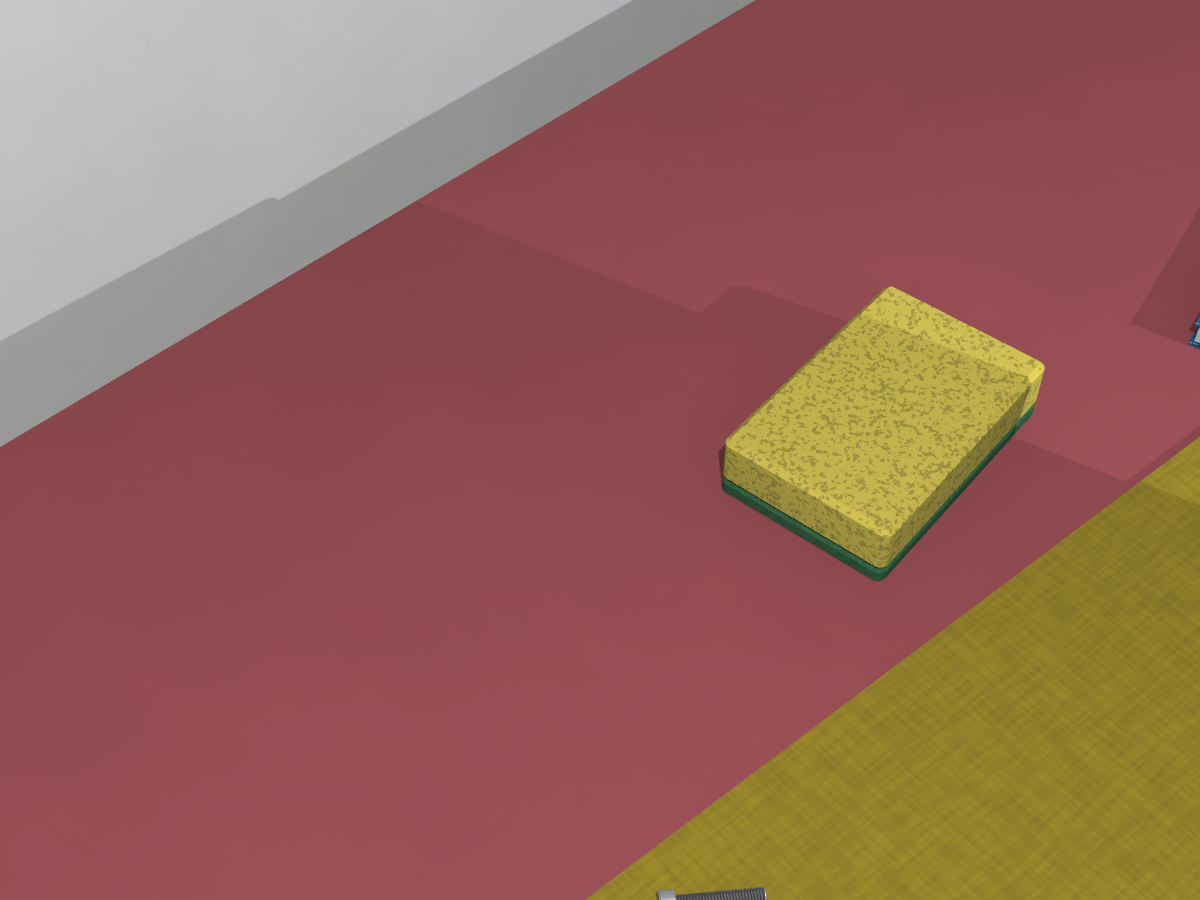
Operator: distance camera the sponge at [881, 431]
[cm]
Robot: 58.3 centimeters
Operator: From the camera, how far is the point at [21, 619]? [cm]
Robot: 56.2 centimeters
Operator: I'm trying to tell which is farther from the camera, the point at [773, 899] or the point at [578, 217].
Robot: The point at [578, 217]
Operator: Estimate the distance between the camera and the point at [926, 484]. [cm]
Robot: 56.7 centimeters
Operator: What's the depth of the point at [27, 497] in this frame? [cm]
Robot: 59.7 centimeters
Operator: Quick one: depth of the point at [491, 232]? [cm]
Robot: 69.0 centimeters
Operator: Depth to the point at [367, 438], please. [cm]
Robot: 61.5 centimeters
